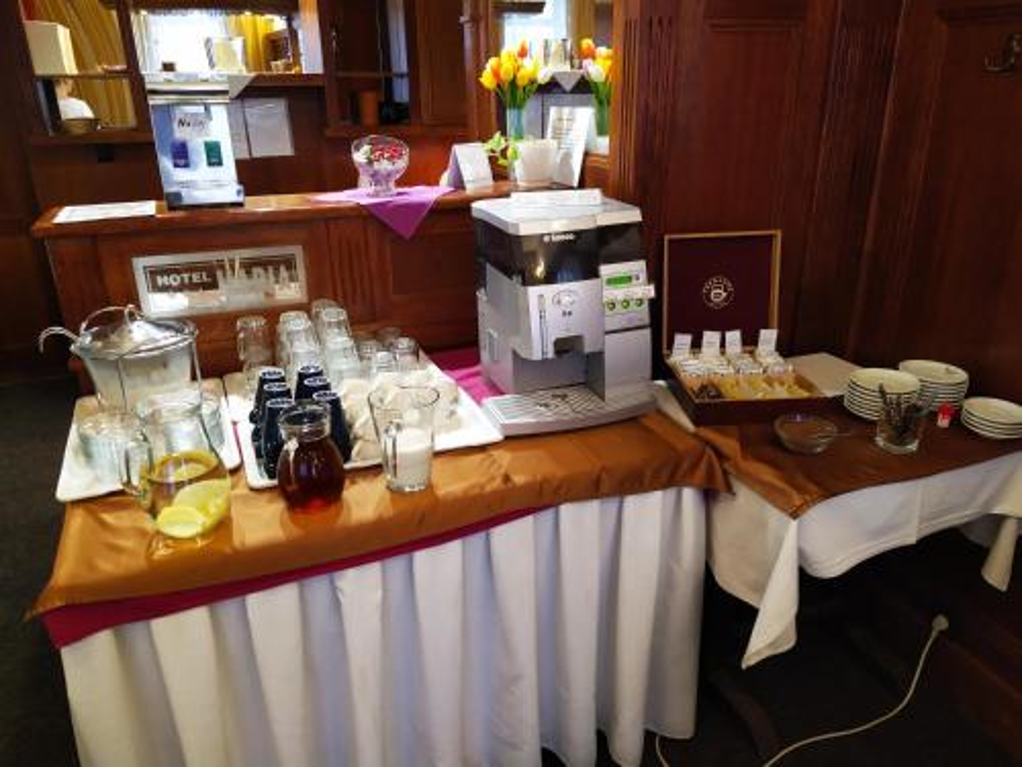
length (the tray located at (444, 440)):
0.50m
longest extent of the coffee machine drip tray located at (563, 410):
0.32m
distance between the coffee machine drip tray located at (563, 410) and the tray located at (444, 440):
0.24m
